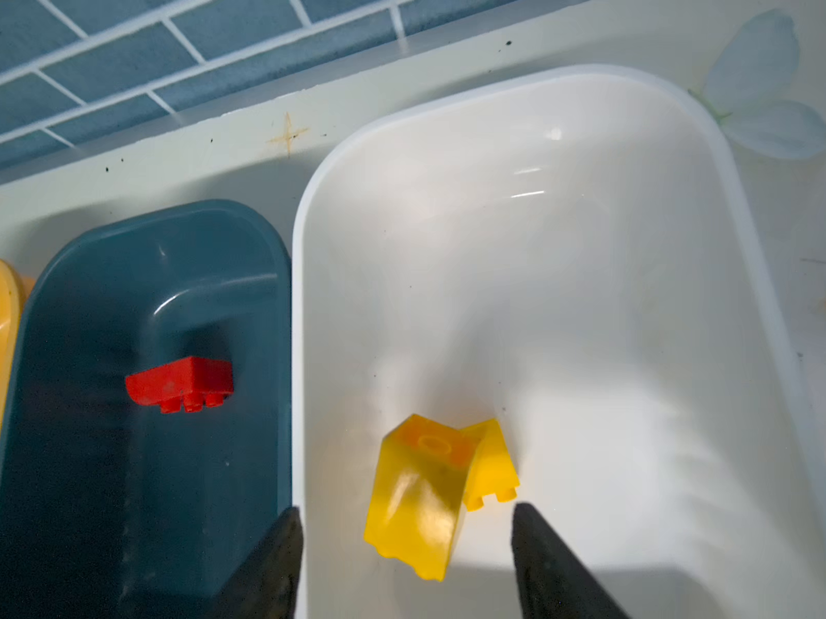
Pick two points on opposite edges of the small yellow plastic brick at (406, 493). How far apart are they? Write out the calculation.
Physical size ≈ 3.3 cm
Opposite edges: (373, 486), (460, 506)
Size in pixels = √((460 - 373)² + (506 - 486)²) = 89 px
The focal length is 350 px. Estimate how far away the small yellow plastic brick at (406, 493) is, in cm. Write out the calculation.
Distance from the camera = focal length · physical size / size in pixels = 350 · 3.3 / 89 = 13.0 cm
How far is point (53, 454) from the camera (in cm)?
19.1
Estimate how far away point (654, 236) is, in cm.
15.6
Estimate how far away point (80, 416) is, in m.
0.205
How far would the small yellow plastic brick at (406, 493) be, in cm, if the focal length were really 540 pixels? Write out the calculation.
Distance from the camera = focal length · physical size / size in pixels = 540 · 3.3 / 89 = 20.0 cm
